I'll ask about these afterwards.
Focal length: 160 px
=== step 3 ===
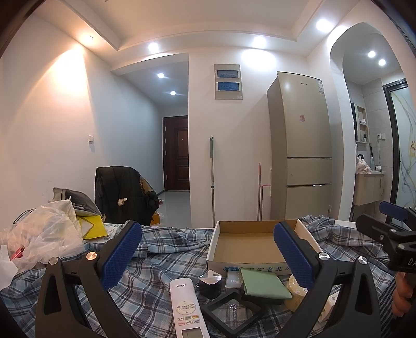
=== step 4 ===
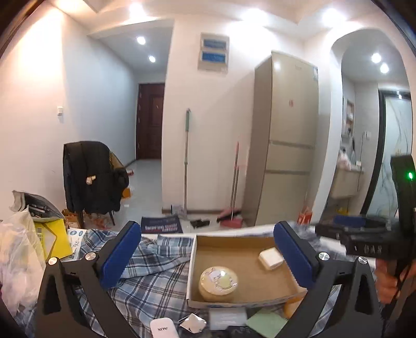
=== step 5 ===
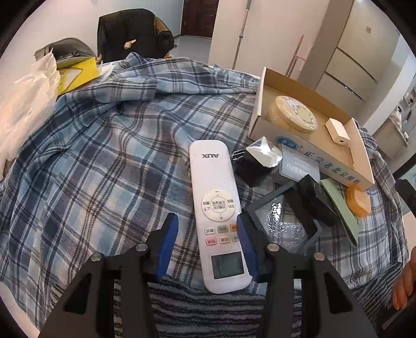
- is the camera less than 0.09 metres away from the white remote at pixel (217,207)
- no
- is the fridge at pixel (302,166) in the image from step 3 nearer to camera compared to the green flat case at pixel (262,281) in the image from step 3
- no
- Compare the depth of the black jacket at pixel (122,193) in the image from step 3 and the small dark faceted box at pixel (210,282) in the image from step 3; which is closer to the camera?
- the small dark faceted box
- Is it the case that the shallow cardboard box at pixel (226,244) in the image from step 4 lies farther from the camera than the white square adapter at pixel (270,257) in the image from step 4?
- yes
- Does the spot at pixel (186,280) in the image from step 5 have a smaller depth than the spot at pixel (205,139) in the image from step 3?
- yes
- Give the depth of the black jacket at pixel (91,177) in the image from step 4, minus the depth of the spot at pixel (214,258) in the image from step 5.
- 1.0 metres
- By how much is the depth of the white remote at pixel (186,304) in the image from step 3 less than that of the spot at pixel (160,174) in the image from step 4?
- 3.0 metres
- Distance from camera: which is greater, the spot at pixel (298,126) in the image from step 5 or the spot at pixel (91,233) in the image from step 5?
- the spot at pixel (298,126) in the image from step 5
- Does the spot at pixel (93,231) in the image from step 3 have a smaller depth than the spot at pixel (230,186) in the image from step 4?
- yes
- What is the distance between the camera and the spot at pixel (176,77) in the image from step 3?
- 2.5 metres
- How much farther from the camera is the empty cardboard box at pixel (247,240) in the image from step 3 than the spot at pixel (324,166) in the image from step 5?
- 0.2 metres
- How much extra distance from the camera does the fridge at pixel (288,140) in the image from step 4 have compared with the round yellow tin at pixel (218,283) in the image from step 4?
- 1.0 metres
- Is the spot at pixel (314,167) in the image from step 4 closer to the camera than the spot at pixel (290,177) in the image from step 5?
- no
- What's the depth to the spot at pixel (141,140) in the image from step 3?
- 3.1 metres
